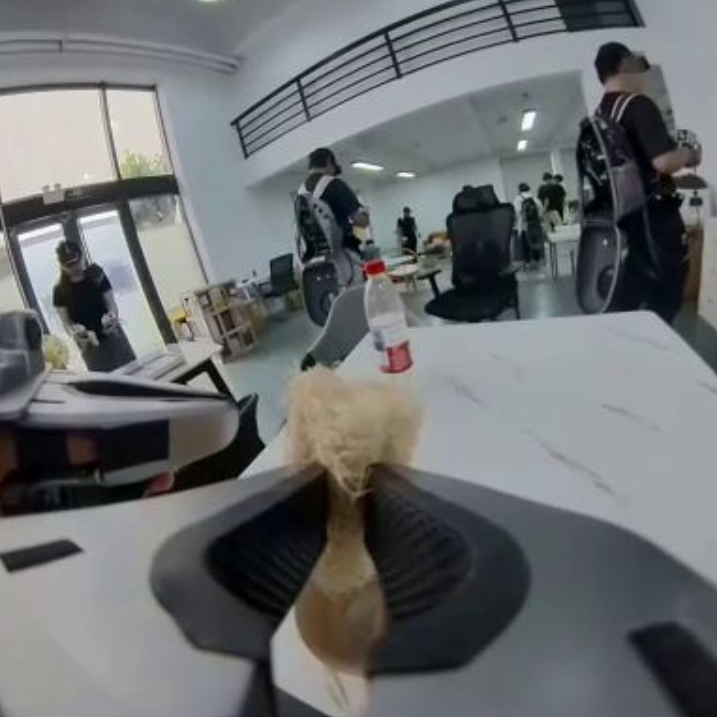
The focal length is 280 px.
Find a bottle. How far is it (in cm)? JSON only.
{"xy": [389, 321], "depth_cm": 44.3}
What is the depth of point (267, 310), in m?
4.63
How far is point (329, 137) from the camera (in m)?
3.51
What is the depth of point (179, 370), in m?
0.92
